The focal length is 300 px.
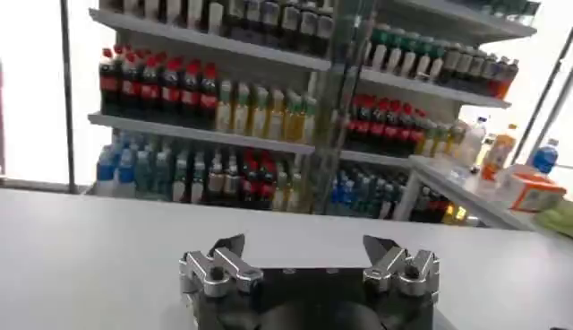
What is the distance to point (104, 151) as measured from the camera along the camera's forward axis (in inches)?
46.88

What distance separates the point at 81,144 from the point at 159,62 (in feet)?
3.17

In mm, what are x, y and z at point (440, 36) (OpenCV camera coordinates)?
(839, -722, 1601)

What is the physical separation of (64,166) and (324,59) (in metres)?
1.68

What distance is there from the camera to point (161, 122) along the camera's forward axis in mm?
1135

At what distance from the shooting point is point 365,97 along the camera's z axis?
1.46m

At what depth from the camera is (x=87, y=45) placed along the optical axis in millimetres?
1402

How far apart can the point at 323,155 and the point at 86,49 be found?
1238mm

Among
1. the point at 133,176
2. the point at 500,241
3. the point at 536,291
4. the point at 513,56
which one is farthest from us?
the point at 513,56

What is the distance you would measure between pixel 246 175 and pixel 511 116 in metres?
2.11

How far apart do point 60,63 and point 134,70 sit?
86.1 cm

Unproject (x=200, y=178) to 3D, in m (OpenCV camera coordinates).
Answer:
(-0.369, 0.039, 1.249)

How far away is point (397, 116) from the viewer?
1.36 meters

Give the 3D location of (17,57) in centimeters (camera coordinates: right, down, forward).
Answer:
(-141.6, -58.1, 154.3)

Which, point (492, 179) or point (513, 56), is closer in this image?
point (492, 179)

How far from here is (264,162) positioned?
4.359 ft

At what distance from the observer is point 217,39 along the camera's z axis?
1.09 metres

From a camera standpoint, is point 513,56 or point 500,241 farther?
point 513,56

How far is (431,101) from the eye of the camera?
5.712 feet

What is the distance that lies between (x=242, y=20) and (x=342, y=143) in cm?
62.3

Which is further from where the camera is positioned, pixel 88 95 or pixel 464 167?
pixel 88 95

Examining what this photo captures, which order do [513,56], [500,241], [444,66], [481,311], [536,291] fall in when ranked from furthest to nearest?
[513,56], [444,66], [500,241], [536,291], [481,311]

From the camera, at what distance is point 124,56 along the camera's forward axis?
113.0 centimetres
